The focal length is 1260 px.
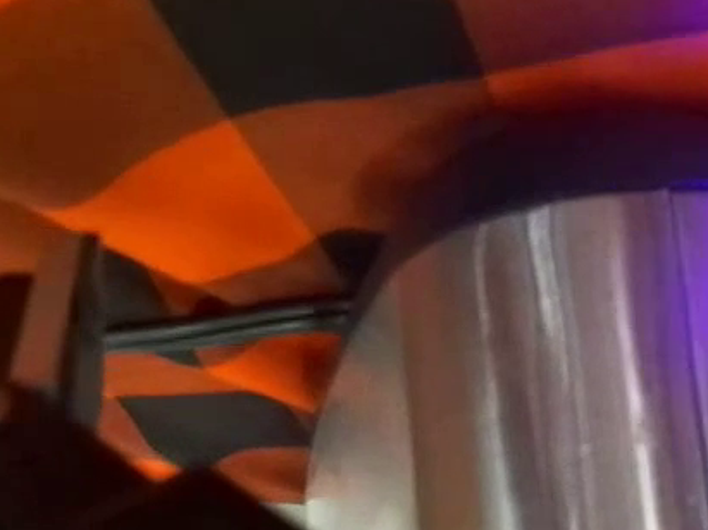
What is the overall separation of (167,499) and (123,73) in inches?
3.80

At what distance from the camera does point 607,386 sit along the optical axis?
17.3 cm

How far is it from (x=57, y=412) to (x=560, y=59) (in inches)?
3.71

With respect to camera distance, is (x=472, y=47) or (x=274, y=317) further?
(x=274, y=317)

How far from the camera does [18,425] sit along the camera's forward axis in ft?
0.37

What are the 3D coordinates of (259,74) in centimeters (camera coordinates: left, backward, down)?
(1.4, -18.4, -2.8)

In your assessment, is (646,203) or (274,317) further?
(274,317)

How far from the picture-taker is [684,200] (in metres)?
0.17

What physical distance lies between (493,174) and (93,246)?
0.217 ft

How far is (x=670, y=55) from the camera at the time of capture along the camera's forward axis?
17.8 cm

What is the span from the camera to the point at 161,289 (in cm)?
24.1

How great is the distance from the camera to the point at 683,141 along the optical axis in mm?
175

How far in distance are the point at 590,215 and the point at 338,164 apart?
0.05 metres

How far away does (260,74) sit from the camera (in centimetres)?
18.4

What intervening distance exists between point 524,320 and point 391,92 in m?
0.04

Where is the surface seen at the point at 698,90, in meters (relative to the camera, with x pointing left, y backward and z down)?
(-0.049, -0.185, -0.025)

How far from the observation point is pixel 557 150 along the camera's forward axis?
0.601 feet

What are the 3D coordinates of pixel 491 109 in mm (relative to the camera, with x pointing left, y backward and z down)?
(-20, -191, -24)

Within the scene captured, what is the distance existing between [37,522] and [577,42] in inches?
4.18

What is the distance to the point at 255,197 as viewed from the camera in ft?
0.70
